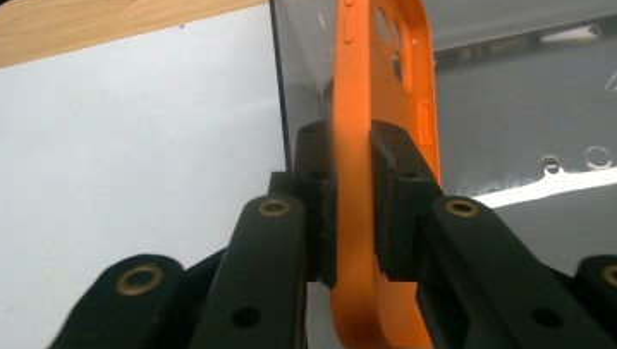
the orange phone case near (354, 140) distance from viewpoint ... 10.8 centimetres
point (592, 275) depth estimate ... 6.1 centimetres
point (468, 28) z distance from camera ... 22.3 centimetres
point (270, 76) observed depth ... 24.2 centimetres
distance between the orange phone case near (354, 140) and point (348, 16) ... 5.3 centimetres
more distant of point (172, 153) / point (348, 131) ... Point (172, 153)
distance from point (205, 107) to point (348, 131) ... 15.9 centimetres
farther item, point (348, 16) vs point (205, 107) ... Point (205, 107)
